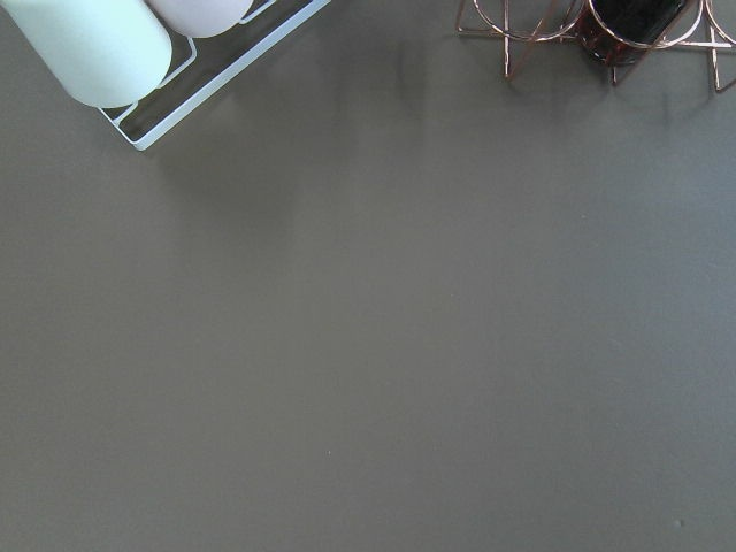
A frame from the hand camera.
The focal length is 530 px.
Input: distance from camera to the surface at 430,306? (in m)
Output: 0.410 m from the camera.
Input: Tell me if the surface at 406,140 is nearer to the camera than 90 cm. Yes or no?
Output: Yes.
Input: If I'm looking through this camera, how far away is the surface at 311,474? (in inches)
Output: Depth: 15.3 in.
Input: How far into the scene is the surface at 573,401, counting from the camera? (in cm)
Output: Roughly 40.1 cm from the viewpoint.
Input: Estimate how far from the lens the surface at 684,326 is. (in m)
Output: Close to 0.412 m.
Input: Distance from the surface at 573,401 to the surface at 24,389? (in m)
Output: My estimate is 0.407 m.
